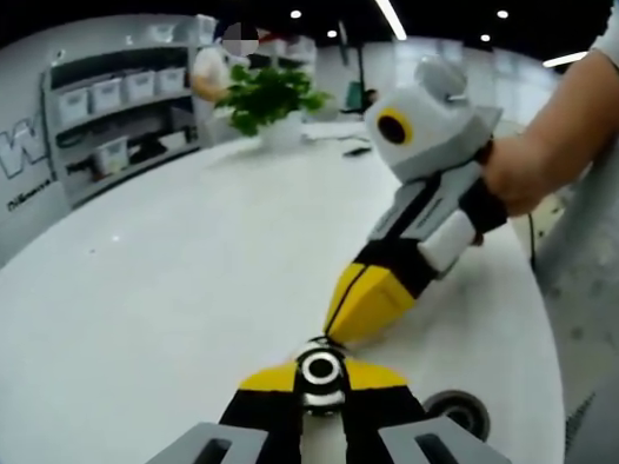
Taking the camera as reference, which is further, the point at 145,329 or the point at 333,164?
the point at 333,164

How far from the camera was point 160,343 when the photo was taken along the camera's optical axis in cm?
15.4

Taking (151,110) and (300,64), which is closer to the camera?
(151,110)

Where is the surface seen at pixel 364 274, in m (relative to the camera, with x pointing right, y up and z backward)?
(0.030, -0.023, -0.134)

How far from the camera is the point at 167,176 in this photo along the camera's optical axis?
0.721m

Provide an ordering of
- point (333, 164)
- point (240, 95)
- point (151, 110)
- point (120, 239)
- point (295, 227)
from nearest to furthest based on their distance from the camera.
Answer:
point (295, 227), point (120, 239), point (333, 164), point (240, 95), point (151, 110)

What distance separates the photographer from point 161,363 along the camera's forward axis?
138 millimetres

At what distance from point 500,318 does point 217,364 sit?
209 millimetres

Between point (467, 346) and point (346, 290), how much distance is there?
95 mm

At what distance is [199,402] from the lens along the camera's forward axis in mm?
114

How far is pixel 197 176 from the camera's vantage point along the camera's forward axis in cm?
62.2

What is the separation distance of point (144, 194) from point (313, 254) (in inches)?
21.95

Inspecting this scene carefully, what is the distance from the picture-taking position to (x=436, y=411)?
0.083m

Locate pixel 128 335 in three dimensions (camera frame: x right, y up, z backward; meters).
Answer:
(-0.155, -0.084, -0.159)

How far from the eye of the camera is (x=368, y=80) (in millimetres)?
4464

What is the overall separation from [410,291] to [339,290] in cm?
4.4

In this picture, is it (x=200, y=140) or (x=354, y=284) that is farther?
(x=200, y=140)

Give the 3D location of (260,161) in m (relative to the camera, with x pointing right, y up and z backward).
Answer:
(-0.133, 0.192, -0.659)

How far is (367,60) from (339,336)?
5.695 m

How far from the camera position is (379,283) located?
119 millimetres

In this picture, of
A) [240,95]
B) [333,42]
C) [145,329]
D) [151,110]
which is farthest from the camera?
[333,42]

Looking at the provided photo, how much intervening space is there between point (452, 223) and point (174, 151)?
244.6cm

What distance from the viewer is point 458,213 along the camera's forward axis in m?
0.112
